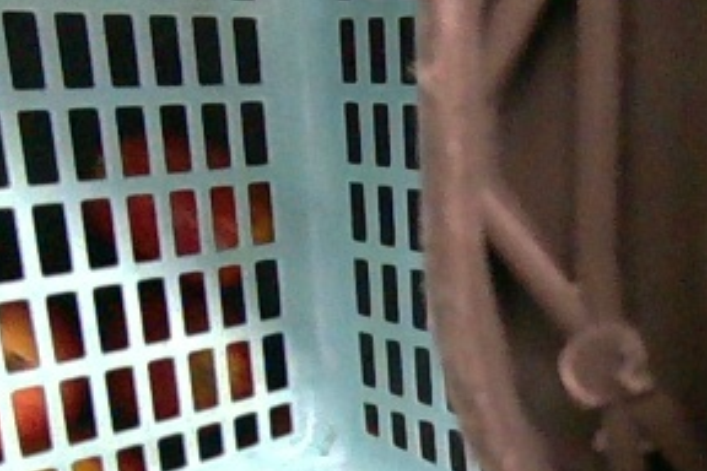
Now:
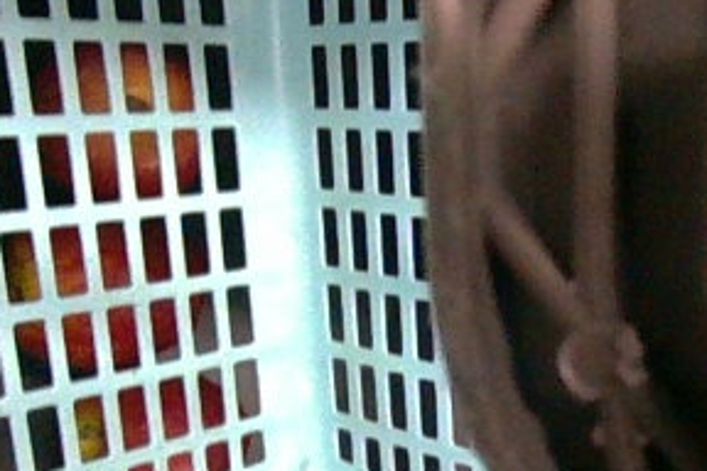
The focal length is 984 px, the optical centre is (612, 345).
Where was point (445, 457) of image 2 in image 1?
out of view
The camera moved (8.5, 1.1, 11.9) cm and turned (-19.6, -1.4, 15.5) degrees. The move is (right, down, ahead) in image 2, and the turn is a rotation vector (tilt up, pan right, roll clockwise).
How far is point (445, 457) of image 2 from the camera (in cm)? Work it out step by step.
In image 1: out of view, so can't triangulate
Depth by eye ≈ 32.5 cm
